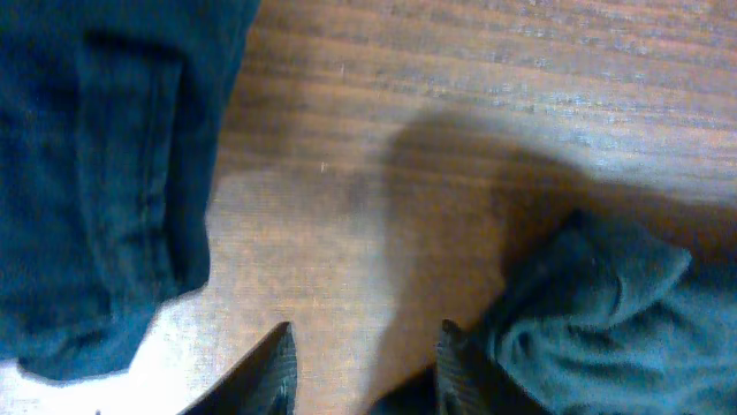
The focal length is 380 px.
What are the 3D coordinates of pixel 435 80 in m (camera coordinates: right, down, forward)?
(0.017, -0.033, 0.096)

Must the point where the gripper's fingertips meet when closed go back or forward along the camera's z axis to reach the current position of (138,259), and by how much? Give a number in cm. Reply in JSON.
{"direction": "back", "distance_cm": 3.3}

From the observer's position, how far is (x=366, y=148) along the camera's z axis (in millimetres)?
102

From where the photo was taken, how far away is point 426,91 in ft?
0.32

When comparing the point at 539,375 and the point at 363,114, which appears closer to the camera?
the point at 363,114

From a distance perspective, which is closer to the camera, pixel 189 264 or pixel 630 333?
pixel 189 264

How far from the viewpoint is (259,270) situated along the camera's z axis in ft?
0.38

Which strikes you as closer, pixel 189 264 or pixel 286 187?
pixel 189 264

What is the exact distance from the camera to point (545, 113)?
0.10m

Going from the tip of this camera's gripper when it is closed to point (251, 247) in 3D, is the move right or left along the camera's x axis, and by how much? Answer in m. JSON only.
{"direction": "left", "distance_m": 0.034}

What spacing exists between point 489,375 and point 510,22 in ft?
0.27

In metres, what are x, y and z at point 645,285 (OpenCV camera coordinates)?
(0.076, 0.021, 0.102)

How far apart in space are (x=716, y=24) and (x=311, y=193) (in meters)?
0.12

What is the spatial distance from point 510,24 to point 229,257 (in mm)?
100

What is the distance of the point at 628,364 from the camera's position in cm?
12.2

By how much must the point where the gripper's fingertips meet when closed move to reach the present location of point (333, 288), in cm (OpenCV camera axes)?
(-1.1, -0.7, 2.8)

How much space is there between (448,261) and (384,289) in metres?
0.02

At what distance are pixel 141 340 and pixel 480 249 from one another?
4.35 inches

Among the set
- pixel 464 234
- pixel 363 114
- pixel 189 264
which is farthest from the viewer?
pixel 464 234

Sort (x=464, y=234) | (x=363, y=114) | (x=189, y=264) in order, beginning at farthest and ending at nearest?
(x=464, y=234) → (x=363, y=114) → (x=189, y=264)

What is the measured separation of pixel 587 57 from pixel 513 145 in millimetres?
29

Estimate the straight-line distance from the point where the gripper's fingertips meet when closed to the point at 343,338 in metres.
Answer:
0.04

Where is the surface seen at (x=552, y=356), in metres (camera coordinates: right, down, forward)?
(0.058, 0.047, 0.119)

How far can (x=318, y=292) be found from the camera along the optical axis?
0.12 metres

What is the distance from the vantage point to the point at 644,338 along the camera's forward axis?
0.12 meters

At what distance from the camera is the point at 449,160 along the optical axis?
10.8 cm

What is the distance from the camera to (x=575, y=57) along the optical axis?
0.324 ft
